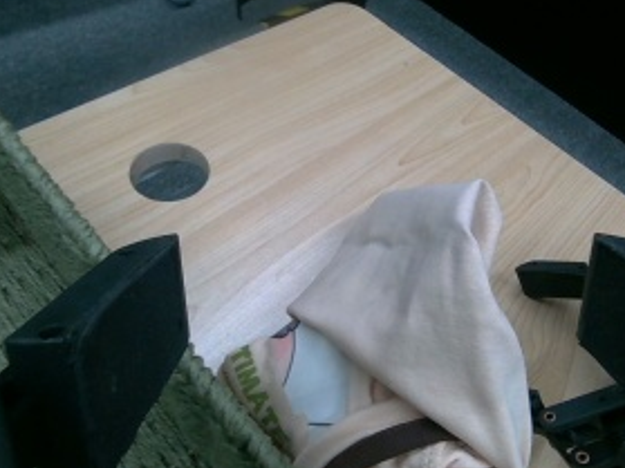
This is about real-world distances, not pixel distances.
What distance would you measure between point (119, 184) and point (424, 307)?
0.222 m

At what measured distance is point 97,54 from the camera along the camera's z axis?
4.168ft

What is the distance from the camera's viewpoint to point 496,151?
367 mm

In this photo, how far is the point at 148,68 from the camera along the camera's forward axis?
126.2cm

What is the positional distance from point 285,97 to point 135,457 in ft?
0.857

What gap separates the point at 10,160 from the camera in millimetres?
168

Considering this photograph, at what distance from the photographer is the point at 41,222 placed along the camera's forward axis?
0.646 feet

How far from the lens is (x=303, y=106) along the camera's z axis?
1.211 feet

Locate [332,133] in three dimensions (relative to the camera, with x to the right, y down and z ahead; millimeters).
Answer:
(15, -74, 357)

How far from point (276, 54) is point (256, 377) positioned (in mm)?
278

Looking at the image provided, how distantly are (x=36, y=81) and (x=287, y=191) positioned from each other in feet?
3.719

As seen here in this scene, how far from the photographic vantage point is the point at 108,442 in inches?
2.83

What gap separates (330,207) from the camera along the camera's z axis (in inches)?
12.63

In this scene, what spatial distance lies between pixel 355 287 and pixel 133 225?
15.6cm

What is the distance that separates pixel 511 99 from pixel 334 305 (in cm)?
119.9

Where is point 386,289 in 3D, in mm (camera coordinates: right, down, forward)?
(30, 22, 193)

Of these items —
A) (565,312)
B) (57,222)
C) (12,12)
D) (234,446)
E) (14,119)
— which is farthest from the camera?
(12,12)

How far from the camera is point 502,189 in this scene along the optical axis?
34.6 centimetres

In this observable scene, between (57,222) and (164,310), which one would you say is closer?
(164,310)

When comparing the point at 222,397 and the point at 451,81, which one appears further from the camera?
the point at 451,81

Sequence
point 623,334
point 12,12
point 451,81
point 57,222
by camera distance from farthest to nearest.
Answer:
point 12,12 > point 451,81 > point 57,222 > point 623,334

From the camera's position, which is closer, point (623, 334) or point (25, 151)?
point (623, 334)

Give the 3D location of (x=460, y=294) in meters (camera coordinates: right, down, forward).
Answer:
(0.049, 0.020, 0.159)
